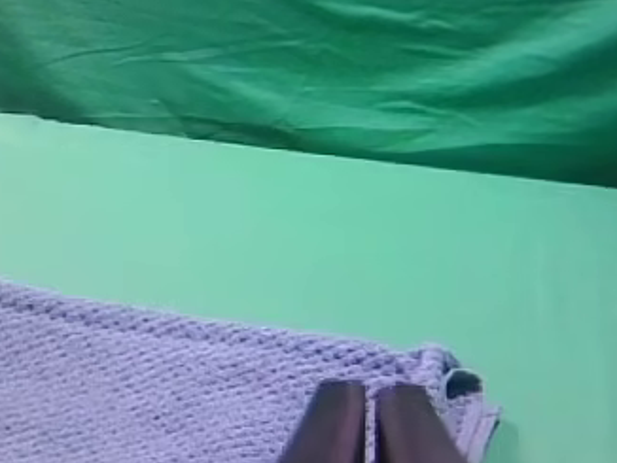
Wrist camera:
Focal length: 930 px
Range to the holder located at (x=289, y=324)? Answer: Not in frame.
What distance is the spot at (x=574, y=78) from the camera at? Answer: Approx. 76.0 cm.
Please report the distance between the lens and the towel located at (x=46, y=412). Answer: Approx. 51.5 cm.
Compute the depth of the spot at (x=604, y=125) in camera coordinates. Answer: Approx. 76.4 cm.
